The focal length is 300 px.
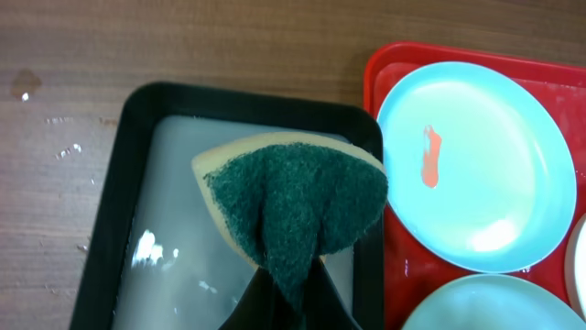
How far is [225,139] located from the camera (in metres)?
0.247

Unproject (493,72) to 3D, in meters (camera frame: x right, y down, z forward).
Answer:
(0.194, -0.090, 0.285)

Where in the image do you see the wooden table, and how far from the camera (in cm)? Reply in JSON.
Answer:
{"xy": [55, 137], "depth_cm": 23.3}

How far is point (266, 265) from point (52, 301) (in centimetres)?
21.0

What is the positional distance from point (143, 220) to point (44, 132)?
0.109 m

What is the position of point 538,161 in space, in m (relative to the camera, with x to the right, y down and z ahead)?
(0.228, -0.004, 0.273)

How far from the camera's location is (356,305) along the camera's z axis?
0.729ft

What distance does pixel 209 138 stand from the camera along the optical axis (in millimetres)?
246

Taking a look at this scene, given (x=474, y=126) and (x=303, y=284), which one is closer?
(x=303, y=284)

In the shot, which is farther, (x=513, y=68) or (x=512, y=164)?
(x=513, y=68)

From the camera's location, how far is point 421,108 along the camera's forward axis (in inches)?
10.96

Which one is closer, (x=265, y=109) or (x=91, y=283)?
(x=91, y=283)

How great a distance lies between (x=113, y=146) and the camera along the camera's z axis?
197 mm

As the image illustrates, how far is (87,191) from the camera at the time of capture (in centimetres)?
22.5

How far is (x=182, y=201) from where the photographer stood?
0.230 m

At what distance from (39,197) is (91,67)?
0.115m

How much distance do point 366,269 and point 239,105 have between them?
15.7 centimetres

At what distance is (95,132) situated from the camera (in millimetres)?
239
